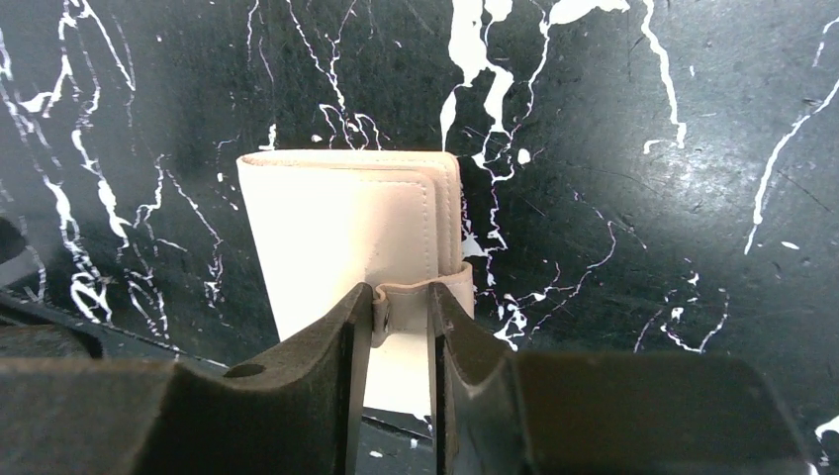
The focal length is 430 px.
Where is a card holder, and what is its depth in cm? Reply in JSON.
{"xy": [353, 210], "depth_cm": 13.9}
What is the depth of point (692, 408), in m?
0.03
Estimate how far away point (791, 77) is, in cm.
10.5
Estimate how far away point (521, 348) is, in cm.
16.7
